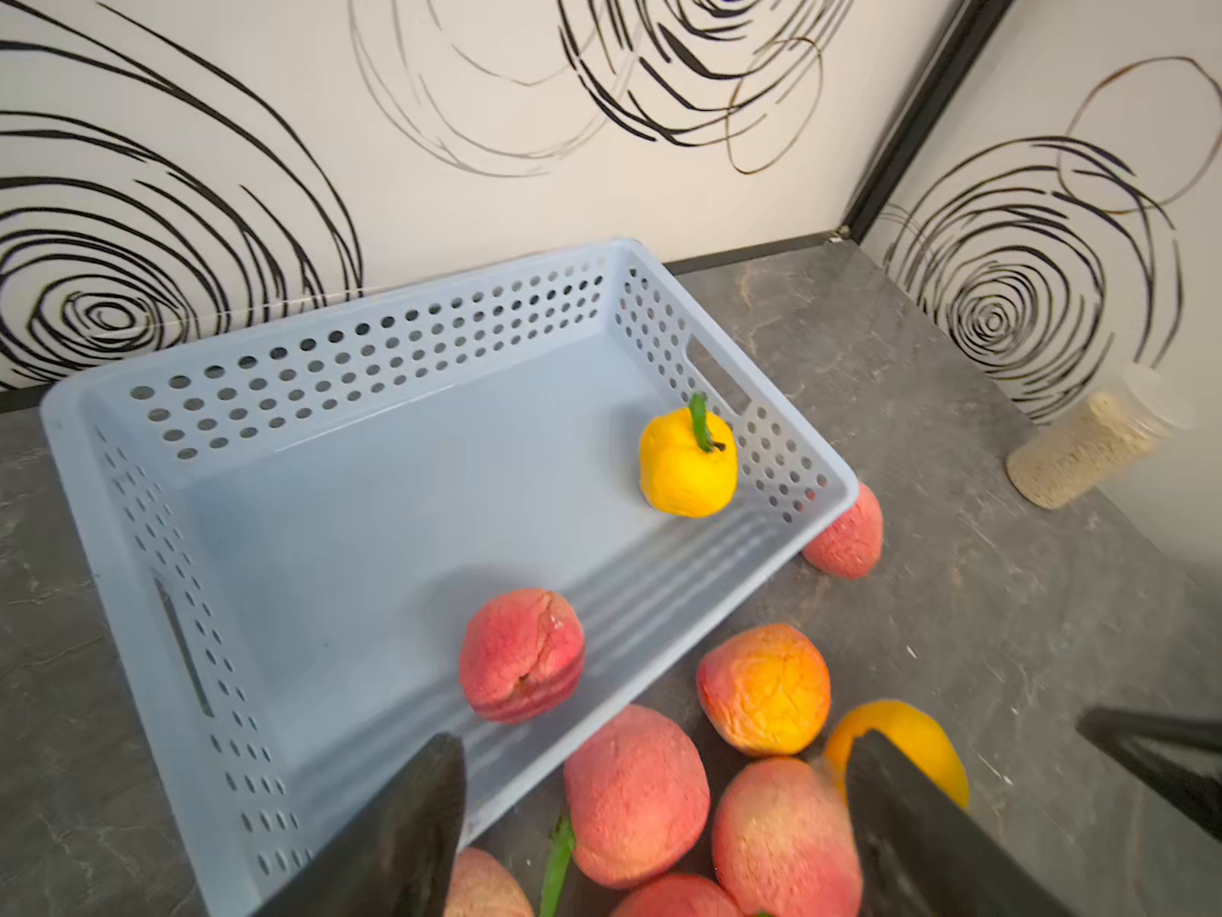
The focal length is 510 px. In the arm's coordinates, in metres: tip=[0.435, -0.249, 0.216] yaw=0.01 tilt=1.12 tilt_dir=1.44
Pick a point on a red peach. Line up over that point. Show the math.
Red peach: pixel (524, 644)
Spot straight below the gripper: (542, 824)
Error right in the image ≈ -0.022 m
Error up in the image ≈ 0.065 m
Image right, in the arm's axes = (cos(yaw), sin(yaw)) = (cos(0.01), sin(0.01)) = (1.000, 0.010)
Image up, in the arm's axes = (-sin(yaw), cos(yaw)) = (-0.010, 1.000)
Move = error right × image right + error up × image up = -0.022 × (1.000, 0.010) + 0.065 × (-0.010, 1.000) = (-0.023, 0.065) m
Target = tip + move = (0.435, -0.249) + (-0.023, 0.065) = (0.412, -0.184) m
Distance to move = √((-0.023)² + 0.065²) = 0.069 m
Lined up before moving (within 0.02 m)? 0.069 ≥ 0.02, so no
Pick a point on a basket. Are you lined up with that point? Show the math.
Basket: pixel (325, 475)
Spot straight below the gripper: (542, 824)
Error right in the image ≈ -0.153 m
Error up in the image ≈ 0.167 m
Image right, in the arm's axes = (cos(yaw), sin(yaw)) = (cos(0.01), sin(0.01)) = (1.000, 0.010)
Image up, in the arm's axes = (-sin(yaw), cos(yaw)) = (-0.010, 1.000)
Move = error right × image right + error up × image up = -0.153 × (1.000, 0.010) + 0.167 × (-0.010, 1.000) = (-0.155, 0.165) m
Target = tip + move = (0.435, -0.249) + (-0.155, 0.165) = (0.280, -0.084) m
Distance to move = √((-0.155)² + 0.165²) = 0.226 m
Lined up (within 0.02 m)? 0.226 ≥ 0.02, so no
